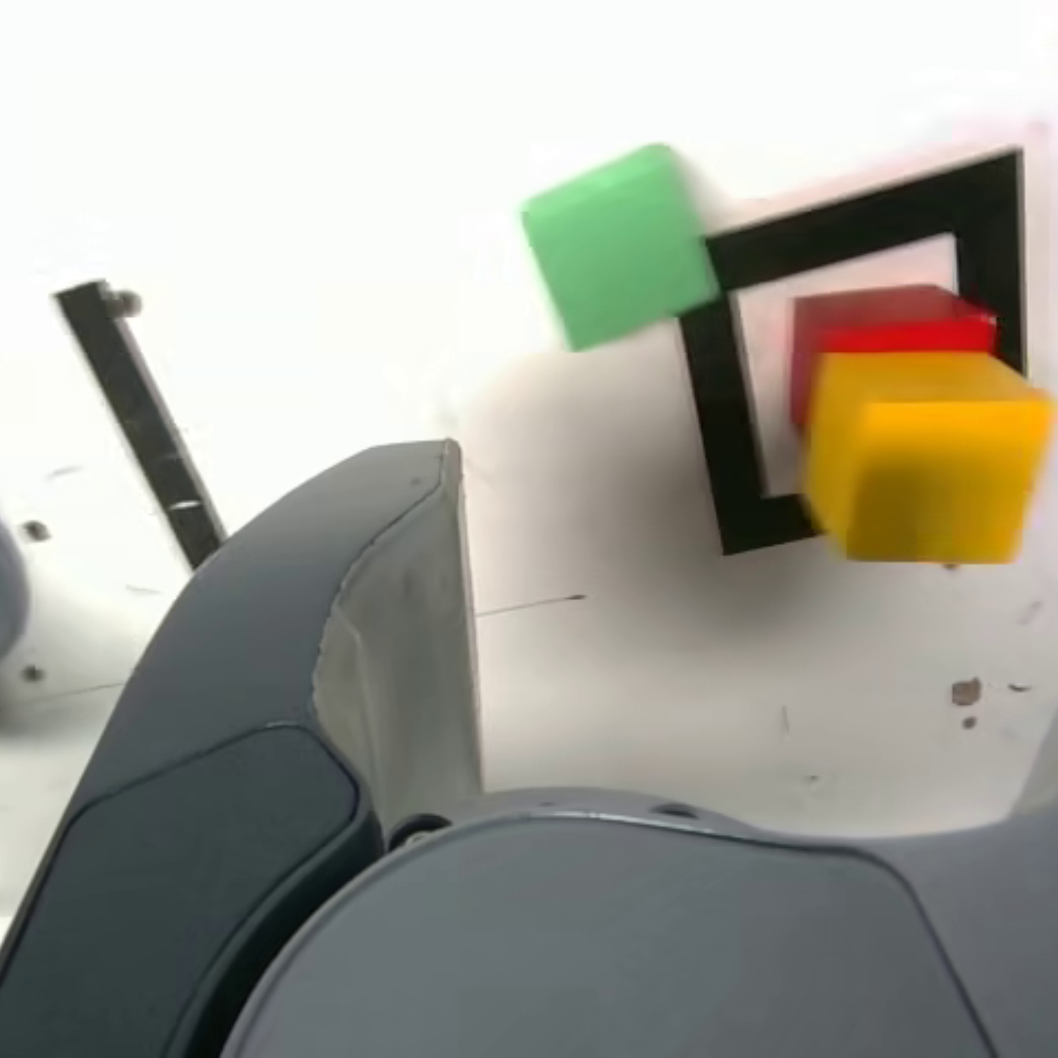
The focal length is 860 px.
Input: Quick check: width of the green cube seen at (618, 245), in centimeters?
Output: Around 4.2 centimeters.
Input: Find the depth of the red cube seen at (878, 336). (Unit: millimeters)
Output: Around 219 millimeters.
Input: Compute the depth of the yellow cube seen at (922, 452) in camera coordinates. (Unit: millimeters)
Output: Around 194 millimeters.
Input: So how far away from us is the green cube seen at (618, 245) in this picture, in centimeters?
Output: Around 21.6 centimeters.
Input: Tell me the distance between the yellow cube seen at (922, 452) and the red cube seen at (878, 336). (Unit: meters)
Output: Around 0.040 meters.
